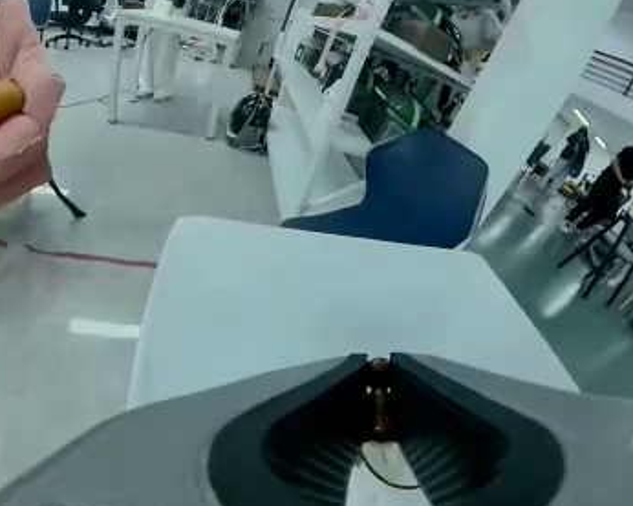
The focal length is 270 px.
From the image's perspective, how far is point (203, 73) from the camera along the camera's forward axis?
335.5 centimetres

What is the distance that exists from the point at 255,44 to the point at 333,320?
5.69 metres

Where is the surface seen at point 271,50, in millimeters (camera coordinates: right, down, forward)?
(-1011, -3759, 4500)

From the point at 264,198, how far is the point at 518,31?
4.982ft

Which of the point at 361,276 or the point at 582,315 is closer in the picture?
the point at 361,276

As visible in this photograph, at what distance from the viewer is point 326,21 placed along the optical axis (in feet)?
3.36

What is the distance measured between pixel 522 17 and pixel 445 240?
2.764 feet

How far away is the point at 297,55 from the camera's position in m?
2.15

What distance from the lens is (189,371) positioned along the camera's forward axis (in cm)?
26.2

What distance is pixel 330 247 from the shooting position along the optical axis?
45.4 centimetres

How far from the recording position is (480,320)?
1.385 feet

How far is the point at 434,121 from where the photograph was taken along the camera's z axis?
3.538ft

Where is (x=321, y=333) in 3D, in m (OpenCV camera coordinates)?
(0.004, 0.098, 0.336)

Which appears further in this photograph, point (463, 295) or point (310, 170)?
point (310, 170)

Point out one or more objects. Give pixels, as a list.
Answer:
- spoon handle (381,395)

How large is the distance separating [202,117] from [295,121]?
32.86 inches

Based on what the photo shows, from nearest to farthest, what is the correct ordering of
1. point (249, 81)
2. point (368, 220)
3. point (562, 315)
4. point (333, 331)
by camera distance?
point (333, 331), point (368, 220), point (562, 315), point (249, 81)

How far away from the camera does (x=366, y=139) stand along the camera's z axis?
1.16 meters
